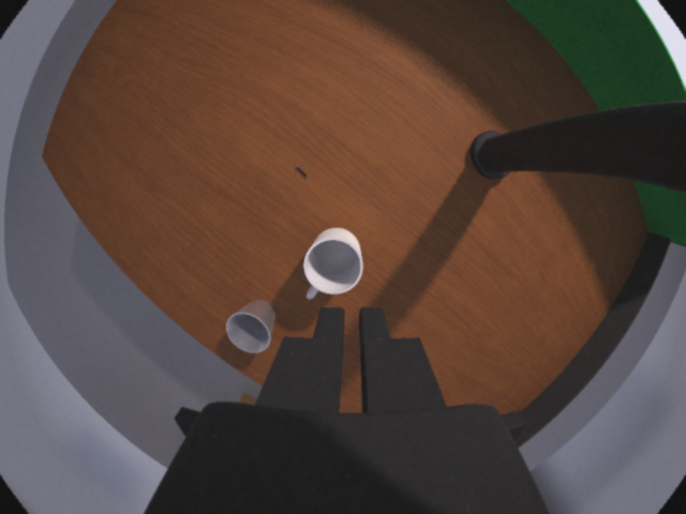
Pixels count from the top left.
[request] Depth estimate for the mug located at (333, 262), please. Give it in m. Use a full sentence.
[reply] The mug located at (333, 262) is at a depth of 0.445 metres.
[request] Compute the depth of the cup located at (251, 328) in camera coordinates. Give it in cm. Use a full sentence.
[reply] Relative to the camera, the cup located at (251, 328) sits at a depth of 46.5 centimetres.
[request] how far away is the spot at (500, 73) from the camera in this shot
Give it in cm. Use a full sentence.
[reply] Looking through the camera, the spot at (500, 73) is about 33.8 centimetres away.
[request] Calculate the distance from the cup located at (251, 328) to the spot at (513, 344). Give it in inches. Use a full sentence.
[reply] distance from the cup located at (251, 328) to the spot at (513, 344) is roughly 23.8 inches
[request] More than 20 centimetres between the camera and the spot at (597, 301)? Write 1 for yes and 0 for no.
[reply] 1
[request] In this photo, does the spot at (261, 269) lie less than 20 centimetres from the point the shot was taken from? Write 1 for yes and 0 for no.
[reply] 0
